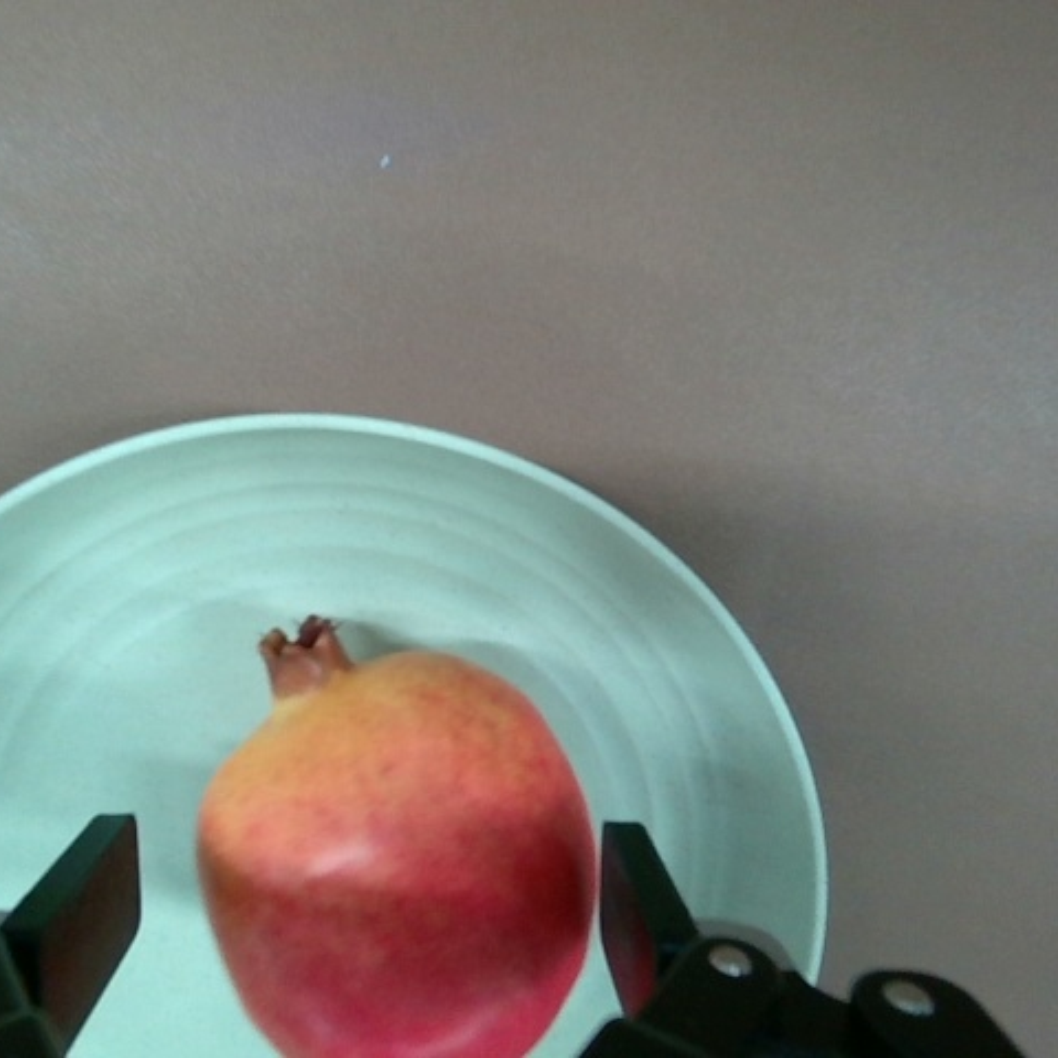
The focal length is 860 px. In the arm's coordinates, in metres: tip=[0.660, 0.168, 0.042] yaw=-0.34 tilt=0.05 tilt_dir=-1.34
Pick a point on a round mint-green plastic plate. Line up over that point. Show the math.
Round mint-green plastic plate: at (58, 671)
Spot straight below the gripper: (377, 842)
Error right in the image ≈ -0.072 m
Error up in the image ≈ 0.024 m
Image right, in the arm's axes = (cos(yaw), sin(yaw)) = (cos(-0.34), sin(-0.34)) = (0.943, -0.333)
Image up, in the arm's axes = (-sin(yaw), cos(yaw)) = (0.333, 0.943)
Move = error right · image right + error up · image up = -0.072 · (0.943, -0.333) + 0.024 · (0.333, 0.943) = (-0.060, 0.047) m
Goal = tip + move = (0.660, 0.168) + (-0.060, 0.047) = (0.600, 0.215) m
Distance to move = √((-0.060)² + 0.047²) = 0.076 m
Lined up before the move (within 0.02 m)? 0.076 ≥ 0.02, so no
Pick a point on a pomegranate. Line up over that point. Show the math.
Pomegranate: at (395, 836)
Spot straight below the gripper: (377, 842)
Error right in the image ≈ 0.004 m
Error up in the image ≈ 0.015 m
Image right, in the arm's axes = (cos(yaw), sin(yaw)) = (cos(-0.34), sin(-0.34)) = (0.943, -0.333)
Image up, in the arm's axes = (-sin(yaw), cos(yaw)) = (0.333, 0.943)
Move = error right · image right + error up · image up = 0.004 · (0.943, -0.333) + 0.015 · (0.333, 0.943) = (0.009, 0.013) m
Goal = tip + move = (0.660, 0.168) + (0.009, 0.013) = (0.669, 0.181) m
Distance to move = √(0.009² + 0.013²) = 0.016 m
Lined up before the move (within 0.02 m)? 0.016 < 0.02, so yes
